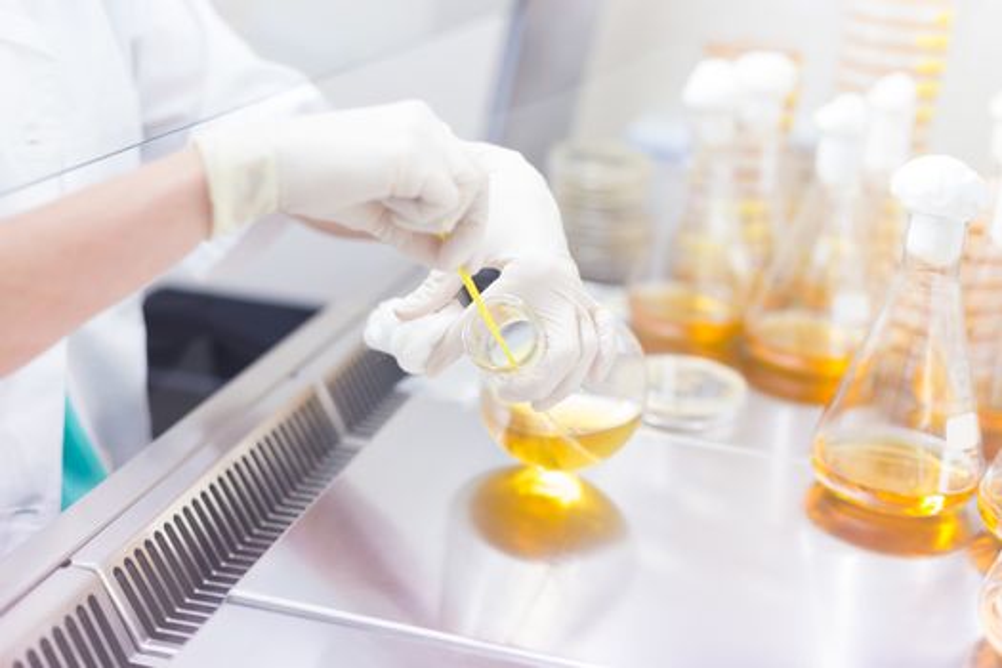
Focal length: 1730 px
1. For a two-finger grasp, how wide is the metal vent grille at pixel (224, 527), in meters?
0.057 meters
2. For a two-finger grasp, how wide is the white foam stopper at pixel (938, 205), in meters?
0.047 meters
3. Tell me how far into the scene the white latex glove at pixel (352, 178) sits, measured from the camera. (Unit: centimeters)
93.3 centimeters
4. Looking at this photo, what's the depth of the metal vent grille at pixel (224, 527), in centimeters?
104.3 centimeters
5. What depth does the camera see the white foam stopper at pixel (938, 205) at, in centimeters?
99.3 centimeters
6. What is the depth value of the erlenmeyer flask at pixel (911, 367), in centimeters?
111.3 centimeters
